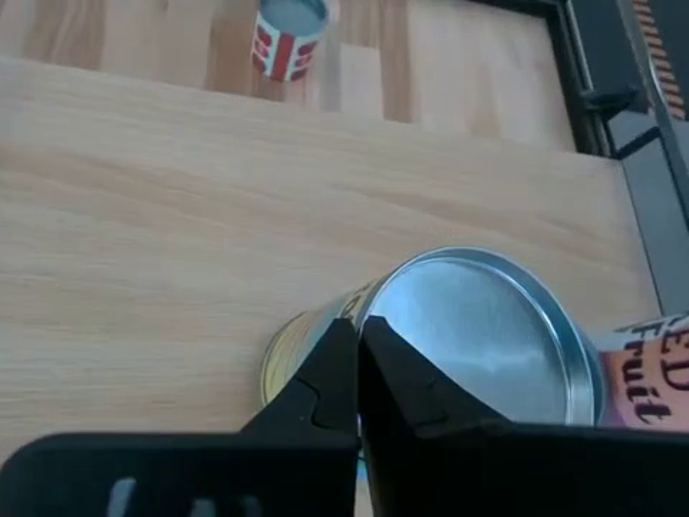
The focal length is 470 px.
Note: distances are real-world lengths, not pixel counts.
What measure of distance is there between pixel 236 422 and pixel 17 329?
0.094m

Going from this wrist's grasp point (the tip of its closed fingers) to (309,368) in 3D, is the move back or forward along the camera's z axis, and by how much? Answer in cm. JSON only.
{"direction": "back", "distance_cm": 3.3}

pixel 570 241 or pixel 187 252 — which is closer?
pixel 187 252

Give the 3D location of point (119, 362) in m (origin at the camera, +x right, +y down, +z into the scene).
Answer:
(-0.091, 0.042, 0.180)

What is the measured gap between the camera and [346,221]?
0.230 meters

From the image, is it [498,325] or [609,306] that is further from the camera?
[609,306]

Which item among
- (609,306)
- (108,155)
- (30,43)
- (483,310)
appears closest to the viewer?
(483,310)

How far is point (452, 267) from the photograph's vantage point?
0.438 ft

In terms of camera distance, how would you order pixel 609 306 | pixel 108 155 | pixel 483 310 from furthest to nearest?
1. pixel 609 306
2. pixel 108 155
3. pixel 483 310

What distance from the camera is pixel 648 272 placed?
27.4 cm

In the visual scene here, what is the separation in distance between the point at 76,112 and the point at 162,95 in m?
0.041

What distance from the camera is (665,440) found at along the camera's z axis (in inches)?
1.41

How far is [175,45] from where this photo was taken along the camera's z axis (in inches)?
15.62

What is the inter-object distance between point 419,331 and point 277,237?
109 mm

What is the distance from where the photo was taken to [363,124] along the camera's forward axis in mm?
254

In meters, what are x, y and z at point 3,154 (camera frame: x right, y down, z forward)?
(-0.151, -0.046, 0.193)

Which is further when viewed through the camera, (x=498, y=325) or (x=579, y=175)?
(x=579, y=175)

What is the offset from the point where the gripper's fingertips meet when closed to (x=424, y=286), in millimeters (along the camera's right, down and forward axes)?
(20, -12, 19)

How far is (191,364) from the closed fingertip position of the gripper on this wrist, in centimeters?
10.5

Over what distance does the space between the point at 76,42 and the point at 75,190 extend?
255 millimetres

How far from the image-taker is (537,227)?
26.3 cm

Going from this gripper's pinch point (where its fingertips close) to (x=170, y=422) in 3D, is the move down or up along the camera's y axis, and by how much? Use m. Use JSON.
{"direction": "down", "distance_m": 0.046}

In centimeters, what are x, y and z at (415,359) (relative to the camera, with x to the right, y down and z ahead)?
(1.2, 1.8, 8.2)

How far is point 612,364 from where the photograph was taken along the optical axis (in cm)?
22.8

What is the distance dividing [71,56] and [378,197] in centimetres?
30.8

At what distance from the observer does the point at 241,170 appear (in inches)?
8.78

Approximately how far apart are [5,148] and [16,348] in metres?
0.091
